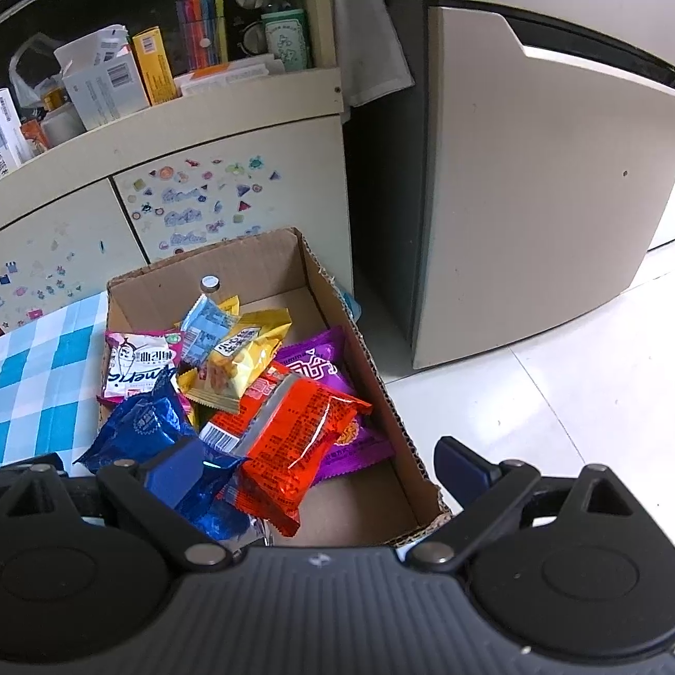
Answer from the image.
[request] How far off is the white appliance seen at (518,176) from whoever took this picture?
(A) 25 cm
(B) 16 cm
(C) 38 cm
[reply] (C)
[request] Could you work out the distance between the white appliance seen at (518,176) and the brown cardboard box seen at (391,502)?
(A) 59 cm
(B) 38 cm
(C) 24 cm
[reply] (B)
[request] Determine the length of the yellow packet seen at (252,340).
(A) 8 cm
(B) 5 cm
[reply] (A)
